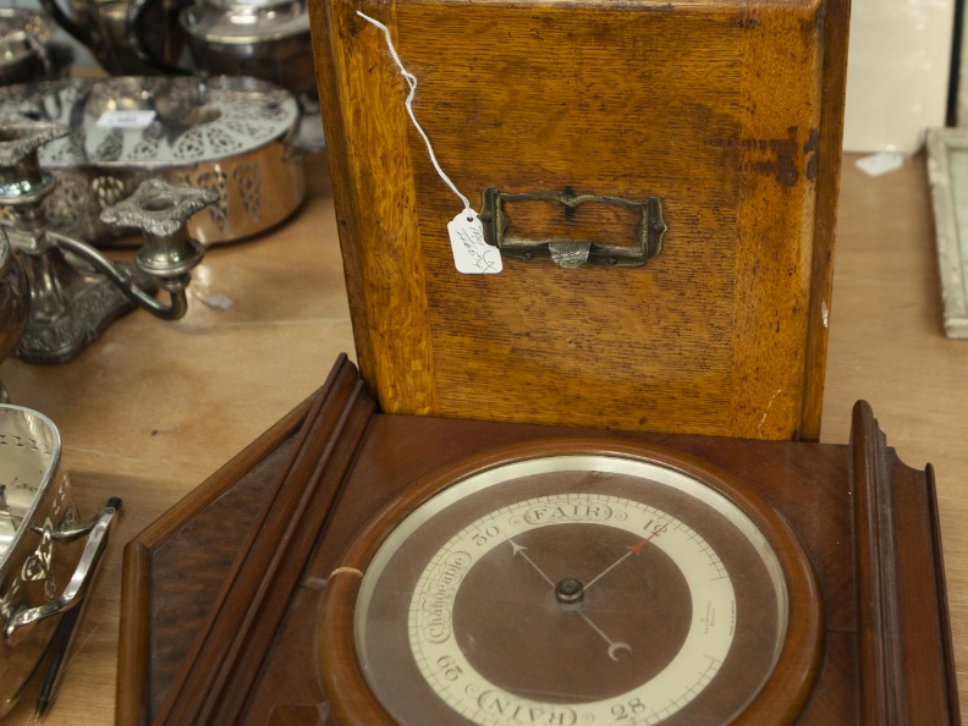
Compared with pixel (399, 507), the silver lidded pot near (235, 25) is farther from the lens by 0.30 m.
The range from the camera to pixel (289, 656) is 0.70 m.
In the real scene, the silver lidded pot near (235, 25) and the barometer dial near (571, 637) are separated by 0.48 m, point to point.
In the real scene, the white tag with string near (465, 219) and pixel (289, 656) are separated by 0.18 m, point to point.
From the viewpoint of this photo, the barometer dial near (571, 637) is 0.70 m away.
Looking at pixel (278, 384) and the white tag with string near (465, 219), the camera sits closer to the white tag with string near (465, 219).
